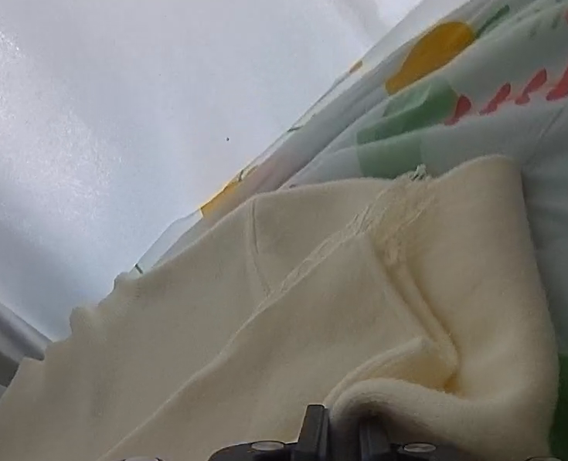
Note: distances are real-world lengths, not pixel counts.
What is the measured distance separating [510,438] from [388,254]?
0.087 meters

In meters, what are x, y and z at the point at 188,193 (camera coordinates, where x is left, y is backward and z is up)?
(0.067, -0.404, 0.027)

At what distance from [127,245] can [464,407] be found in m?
0.335

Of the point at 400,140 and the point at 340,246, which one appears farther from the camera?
the point at 400,140

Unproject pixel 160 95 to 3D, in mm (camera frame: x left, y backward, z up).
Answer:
(80, -359, 87)

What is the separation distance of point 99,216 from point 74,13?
142mm

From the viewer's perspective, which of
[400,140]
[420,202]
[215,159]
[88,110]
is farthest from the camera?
[215,159]

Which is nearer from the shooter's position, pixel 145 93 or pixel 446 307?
pixel 446 307

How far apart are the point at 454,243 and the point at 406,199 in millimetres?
32

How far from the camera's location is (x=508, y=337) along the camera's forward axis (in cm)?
13.9

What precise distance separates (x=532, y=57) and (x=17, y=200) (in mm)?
320

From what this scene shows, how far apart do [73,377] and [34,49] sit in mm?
196

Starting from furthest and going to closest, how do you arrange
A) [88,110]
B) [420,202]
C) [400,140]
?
[88,110] > [400,140] > [420,202]

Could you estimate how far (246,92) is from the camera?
0.375 meters

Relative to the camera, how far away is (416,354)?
14.7 cm

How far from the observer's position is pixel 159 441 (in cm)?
21.7

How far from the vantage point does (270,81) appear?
0.375m

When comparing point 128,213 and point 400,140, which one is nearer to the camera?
point 400,140

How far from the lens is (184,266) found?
0.303 m

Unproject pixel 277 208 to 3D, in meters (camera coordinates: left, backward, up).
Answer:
(0.003, -0.270, 0.010)

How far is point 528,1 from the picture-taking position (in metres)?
0.271

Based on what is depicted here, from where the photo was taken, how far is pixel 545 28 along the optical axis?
0.719 ft

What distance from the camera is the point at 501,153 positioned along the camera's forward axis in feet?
0.659
